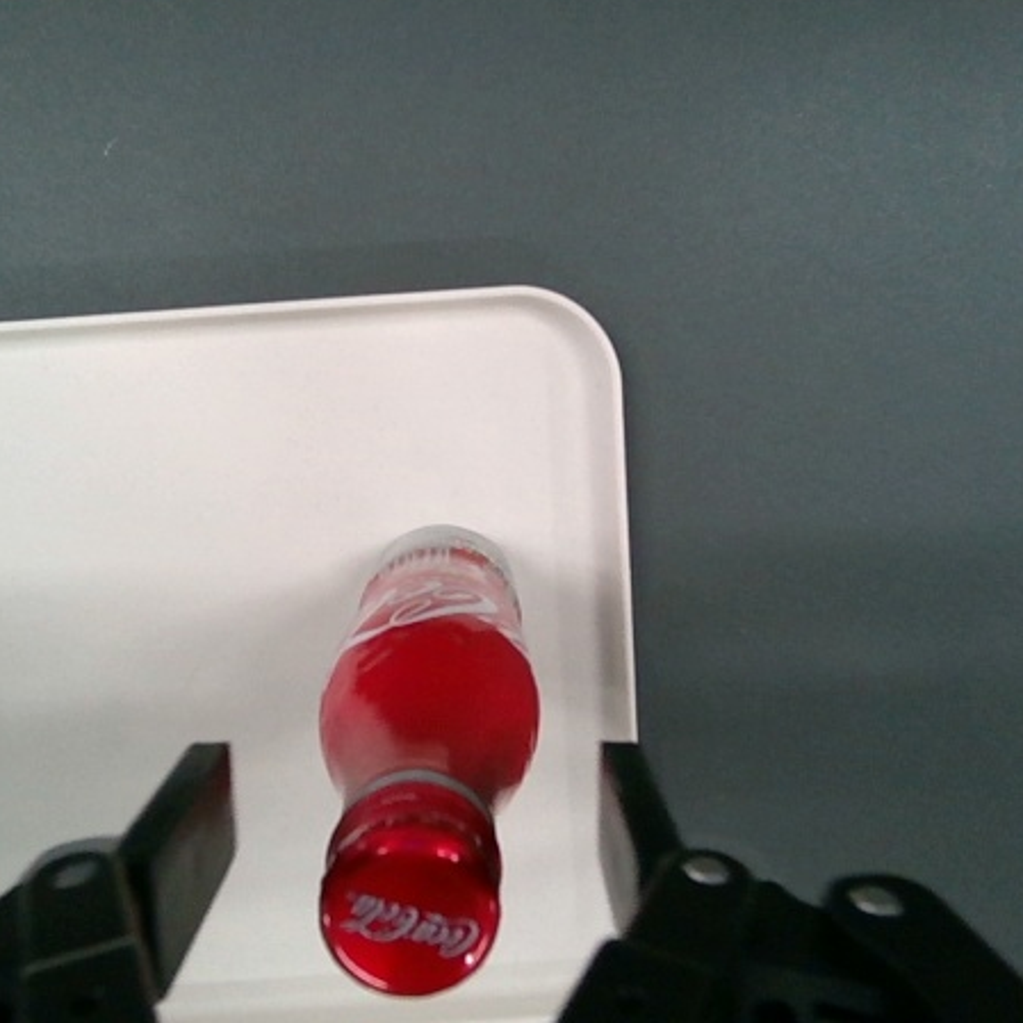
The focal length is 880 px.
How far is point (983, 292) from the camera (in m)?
0.305
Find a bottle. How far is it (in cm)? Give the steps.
Position in the image: (431, 702)
Edge pixels: (323, 740), (519, 780)
Size in the image = sqrt((519 - 323)^2 + (780 - 740)^2) = 200 px
True size ≈ 4.4 cm
Depth = focal length * true size / size in the image = 880 * 4.4 / 200 = 19.4 cm
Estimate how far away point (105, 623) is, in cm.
30.9
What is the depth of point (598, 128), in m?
0.297
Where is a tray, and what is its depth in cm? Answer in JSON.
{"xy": [35, 557], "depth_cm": 30.6}
